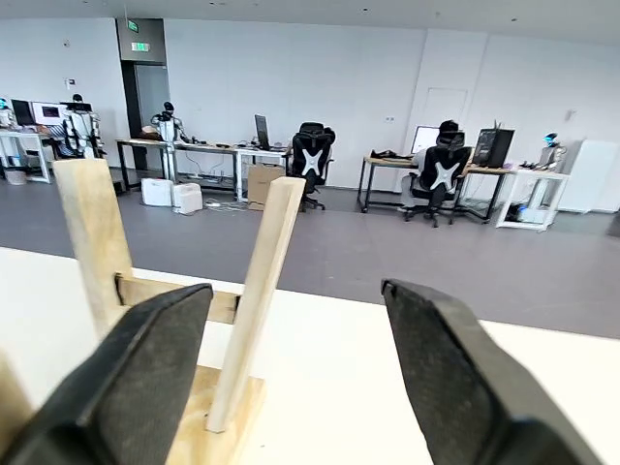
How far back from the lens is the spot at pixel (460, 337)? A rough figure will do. 6 cm.
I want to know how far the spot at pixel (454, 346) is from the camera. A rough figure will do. 6 cm.
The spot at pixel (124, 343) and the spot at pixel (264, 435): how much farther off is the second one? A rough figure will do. 20 cm.
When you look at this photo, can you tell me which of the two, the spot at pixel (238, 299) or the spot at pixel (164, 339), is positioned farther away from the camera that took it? The spot at pixel (238, 299).
